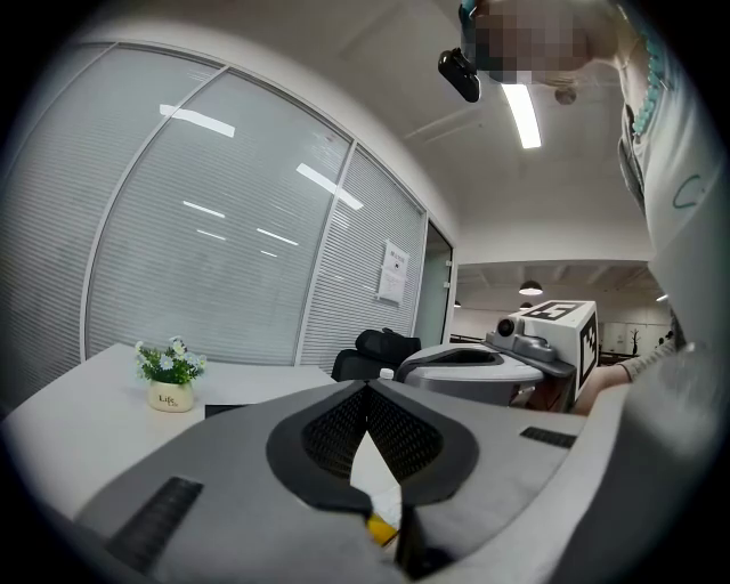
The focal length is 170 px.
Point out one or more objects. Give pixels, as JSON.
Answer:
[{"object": "flower pot", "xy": [169, 390]}, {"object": "blinds", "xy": [204, 250]}]

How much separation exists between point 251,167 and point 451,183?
9.506ft

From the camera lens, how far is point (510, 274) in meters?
3.311

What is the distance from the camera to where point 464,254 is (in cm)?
245.8

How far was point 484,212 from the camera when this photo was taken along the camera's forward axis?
2.320 metres

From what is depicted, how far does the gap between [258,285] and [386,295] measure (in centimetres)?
94.9

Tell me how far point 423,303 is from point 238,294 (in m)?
2.364

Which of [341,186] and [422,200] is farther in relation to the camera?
[422,200]

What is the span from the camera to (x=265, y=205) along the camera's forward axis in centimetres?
76.7

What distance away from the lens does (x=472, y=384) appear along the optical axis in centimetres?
8.7

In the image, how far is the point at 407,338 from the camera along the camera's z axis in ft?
2.936

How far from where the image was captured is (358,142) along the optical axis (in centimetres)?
114.2

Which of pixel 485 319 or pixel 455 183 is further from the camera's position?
pixel 485 319

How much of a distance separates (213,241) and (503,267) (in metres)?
3.165

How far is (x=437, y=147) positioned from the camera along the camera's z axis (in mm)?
1839

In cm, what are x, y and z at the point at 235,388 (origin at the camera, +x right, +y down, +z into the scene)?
(-46.4, 34.0, 47.5)

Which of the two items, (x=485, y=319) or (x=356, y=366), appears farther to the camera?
(x=485, y=319)

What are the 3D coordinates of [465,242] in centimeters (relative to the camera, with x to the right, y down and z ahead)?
(159.3, -81.1, 248.0)
